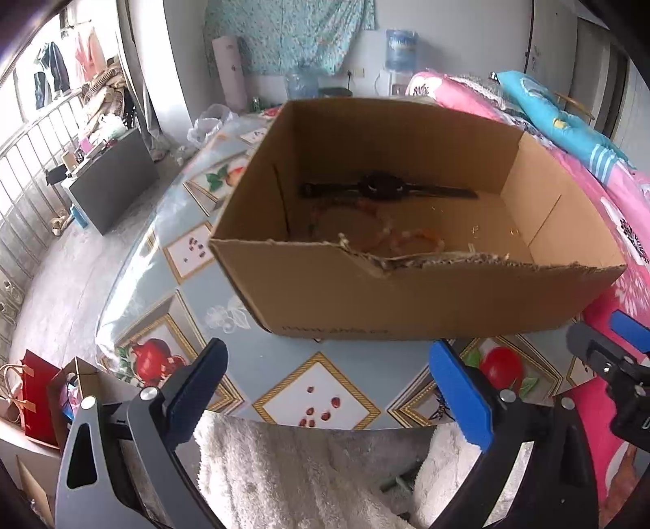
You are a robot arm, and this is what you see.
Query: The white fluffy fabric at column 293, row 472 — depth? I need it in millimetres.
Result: Somewhere near 195 millimetres.
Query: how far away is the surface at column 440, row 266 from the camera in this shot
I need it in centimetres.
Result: It's roughly 10.1 centimetres from the lens.
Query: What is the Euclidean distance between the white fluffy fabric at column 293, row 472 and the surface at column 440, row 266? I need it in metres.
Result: Somewhere around 0.241 metres.
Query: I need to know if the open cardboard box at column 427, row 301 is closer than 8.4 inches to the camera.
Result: Yes.
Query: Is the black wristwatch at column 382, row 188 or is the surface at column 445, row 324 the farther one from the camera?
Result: The black wristwatch at column 382, row 188 sits farther back.
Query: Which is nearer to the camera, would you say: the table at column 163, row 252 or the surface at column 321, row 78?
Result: That would be the table at column 163, row 252.
